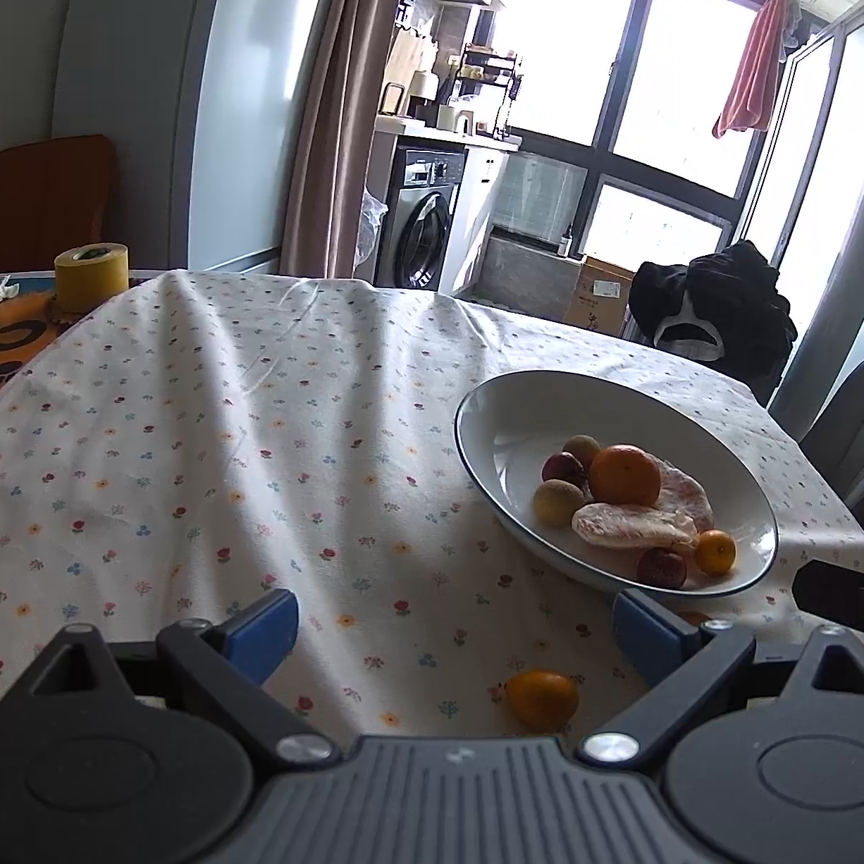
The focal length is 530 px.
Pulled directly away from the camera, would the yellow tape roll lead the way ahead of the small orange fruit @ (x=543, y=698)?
yes

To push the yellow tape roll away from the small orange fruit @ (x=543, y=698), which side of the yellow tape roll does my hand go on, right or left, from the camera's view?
right

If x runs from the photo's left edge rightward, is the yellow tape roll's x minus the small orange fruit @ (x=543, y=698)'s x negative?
yes

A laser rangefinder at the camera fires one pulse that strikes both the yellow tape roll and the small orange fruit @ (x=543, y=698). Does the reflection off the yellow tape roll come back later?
yes

